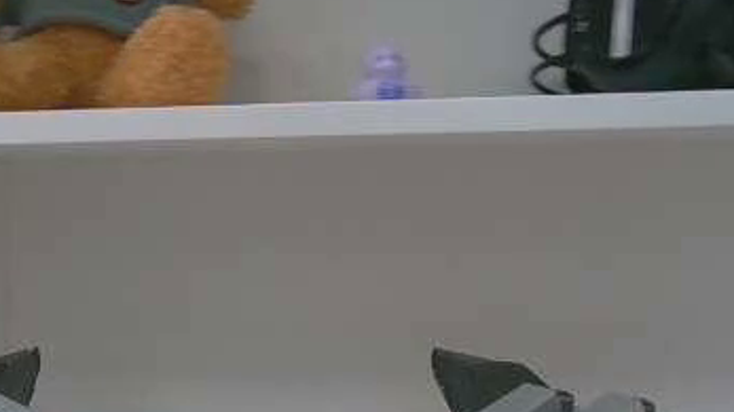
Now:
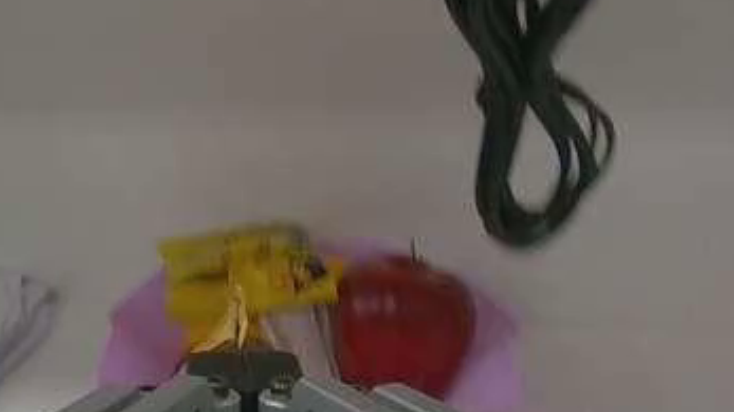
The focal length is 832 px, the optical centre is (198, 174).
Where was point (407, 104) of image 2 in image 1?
[591, 388]
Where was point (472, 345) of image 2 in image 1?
out of view
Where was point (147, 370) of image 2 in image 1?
out of view
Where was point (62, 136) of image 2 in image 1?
[300, 410]
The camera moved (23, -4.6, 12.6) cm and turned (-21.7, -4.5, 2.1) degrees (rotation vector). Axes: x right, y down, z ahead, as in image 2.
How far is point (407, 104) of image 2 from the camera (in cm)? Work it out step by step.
Same point in image 1: (591, 388)
Lens distortion: small
With the camera's turn undone = (591, 388) rotated by (21.7, 4.5, -2.1) degrees = (667, 54)
Shift in x = 667 - 407 = 260 px
Pixels from centre = 667 - 198 = 469 px
Depth = (focal length * move right - pixels from centre * move ahead) / shift = (832 * 23 - 469 * 12.6) / 260 = (19136 - 5909.4) / 260 = 13226.6 / 260 = 50.9 cm
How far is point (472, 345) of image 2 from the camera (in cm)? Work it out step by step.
Same point in image 1: out of view, so can't triangulate
Estimated depth: about 42.3 cm
